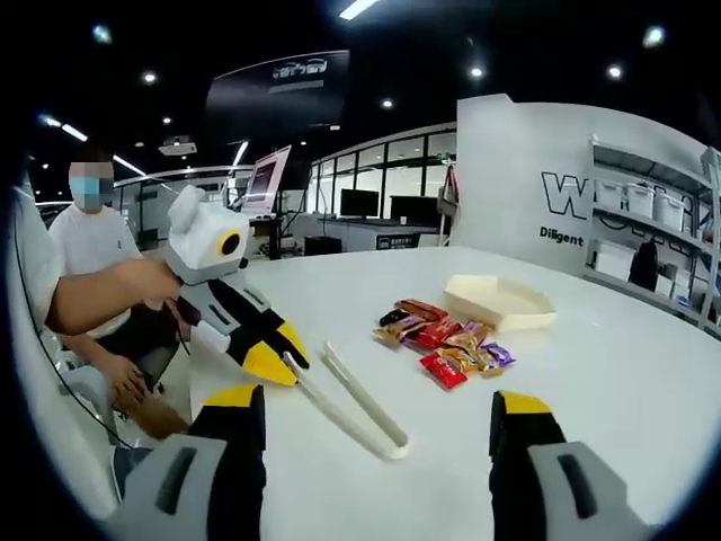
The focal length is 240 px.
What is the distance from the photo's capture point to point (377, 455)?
128 millimetres

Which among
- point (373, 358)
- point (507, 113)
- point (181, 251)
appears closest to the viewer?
point (181, 251)

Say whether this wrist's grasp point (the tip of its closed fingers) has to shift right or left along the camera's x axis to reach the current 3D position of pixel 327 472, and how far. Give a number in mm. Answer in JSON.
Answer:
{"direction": "left", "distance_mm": 40}

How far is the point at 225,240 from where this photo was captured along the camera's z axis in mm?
175

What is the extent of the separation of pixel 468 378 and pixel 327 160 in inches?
233.88

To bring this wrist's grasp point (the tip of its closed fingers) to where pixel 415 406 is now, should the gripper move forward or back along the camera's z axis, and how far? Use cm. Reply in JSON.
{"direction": "forward", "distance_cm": 4.8}

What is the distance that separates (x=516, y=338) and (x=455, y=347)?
0.363 feet

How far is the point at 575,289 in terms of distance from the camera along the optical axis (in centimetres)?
57.0

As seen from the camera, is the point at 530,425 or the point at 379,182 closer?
the point at 530,425

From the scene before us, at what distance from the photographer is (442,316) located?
1.044 ft

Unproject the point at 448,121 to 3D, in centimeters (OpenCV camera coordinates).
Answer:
(116.0, -253.2, 291.7)

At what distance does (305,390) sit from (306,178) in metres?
2.727

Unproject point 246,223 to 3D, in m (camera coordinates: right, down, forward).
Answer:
(-0.119, -0.056, 0.193)

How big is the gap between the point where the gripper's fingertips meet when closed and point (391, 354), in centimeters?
12.4

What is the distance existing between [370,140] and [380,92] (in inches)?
62.11

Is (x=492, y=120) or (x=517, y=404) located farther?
(x=492, y=120)

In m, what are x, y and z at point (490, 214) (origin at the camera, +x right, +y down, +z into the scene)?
(1.358, -0.811, 2.450)

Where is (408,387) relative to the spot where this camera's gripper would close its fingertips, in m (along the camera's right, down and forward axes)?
(0.020, 0.038, 0.072)

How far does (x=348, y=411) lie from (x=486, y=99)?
10.948 feet

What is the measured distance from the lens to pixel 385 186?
4.225 meters

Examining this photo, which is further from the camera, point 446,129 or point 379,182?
point 379,182

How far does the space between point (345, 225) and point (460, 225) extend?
1388 millimetres

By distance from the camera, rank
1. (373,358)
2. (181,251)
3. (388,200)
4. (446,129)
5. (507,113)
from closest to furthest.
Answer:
(181,251)
(373,358)
(507,113)
(446,129)
(388,200)

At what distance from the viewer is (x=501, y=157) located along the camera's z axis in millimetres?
2169

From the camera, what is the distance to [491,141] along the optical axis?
7.166 feet

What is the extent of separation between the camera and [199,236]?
0.510 ft

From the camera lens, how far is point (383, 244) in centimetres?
234.2
